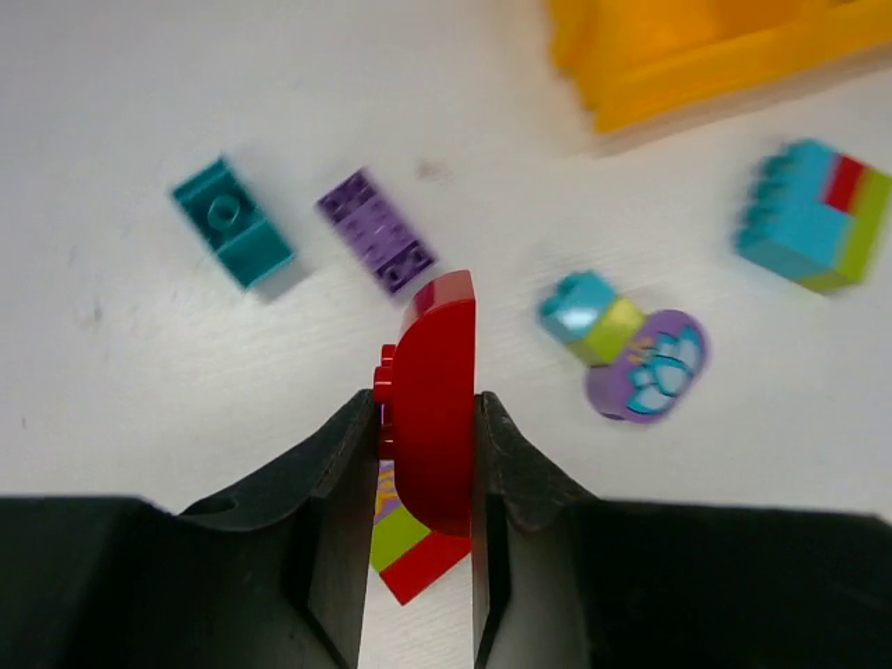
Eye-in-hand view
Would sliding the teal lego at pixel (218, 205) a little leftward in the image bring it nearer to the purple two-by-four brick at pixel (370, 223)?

No

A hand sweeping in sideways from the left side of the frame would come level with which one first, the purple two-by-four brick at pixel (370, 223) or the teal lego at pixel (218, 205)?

The teal lego

